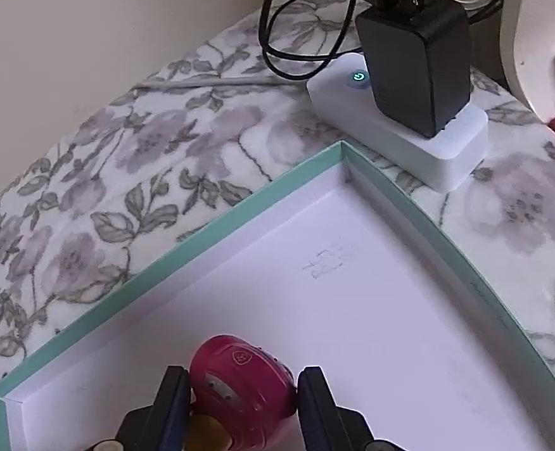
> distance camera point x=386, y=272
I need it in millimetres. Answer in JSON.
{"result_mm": 190}
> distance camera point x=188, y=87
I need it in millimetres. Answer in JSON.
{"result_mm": 355}
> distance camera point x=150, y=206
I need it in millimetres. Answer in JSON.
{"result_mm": 278}
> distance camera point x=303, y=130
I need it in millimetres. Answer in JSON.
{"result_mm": 264}
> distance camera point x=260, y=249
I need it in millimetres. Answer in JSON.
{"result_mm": 222}
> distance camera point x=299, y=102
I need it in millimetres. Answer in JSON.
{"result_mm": 281}
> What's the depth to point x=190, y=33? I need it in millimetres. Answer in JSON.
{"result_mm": 420}
